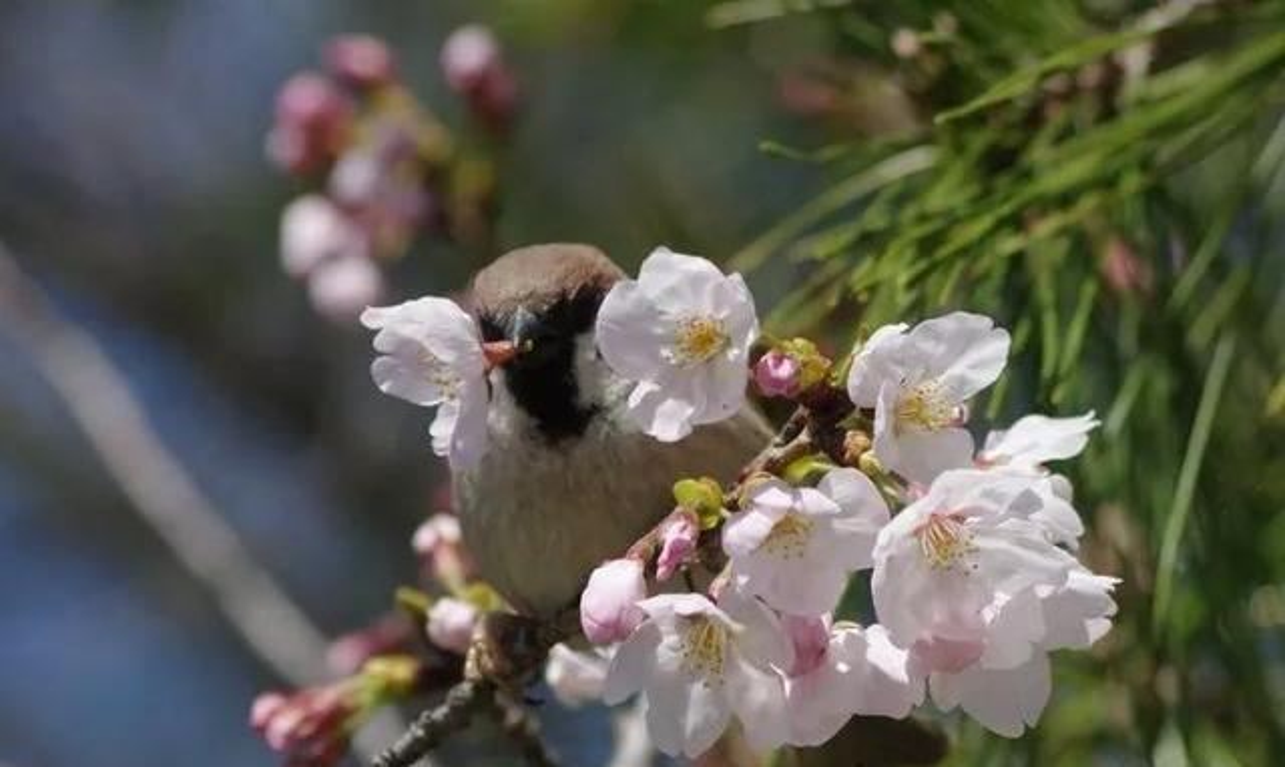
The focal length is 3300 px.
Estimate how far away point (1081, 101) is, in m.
0.697
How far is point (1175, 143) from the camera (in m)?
0.671
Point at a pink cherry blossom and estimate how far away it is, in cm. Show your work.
Pixel: (705, 671)
Opposite edges: (613, 659), (782, 683)
Size in the image = √((782 - 613)² + (683 - 659)²) = 171 px
Real size ≈ 3.1 cm
Distance from the camera = focal length × real size / size in the image = 3300 × 3.1 / 171 = 59.8 cm
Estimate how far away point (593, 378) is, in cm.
75.9
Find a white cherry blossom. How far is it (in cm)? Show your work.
Pixel: (964, 567)
Opposite edges: (902, 645), (1031, 478)
Size in the image = √((1031 - 902)² + (645 - 478)²) = 211 px
Real size ≈ 3.7 cm
Distance from the camera = focal length × real size / size in the image = 3300 × 3.7 / 211 = 57.9 cm
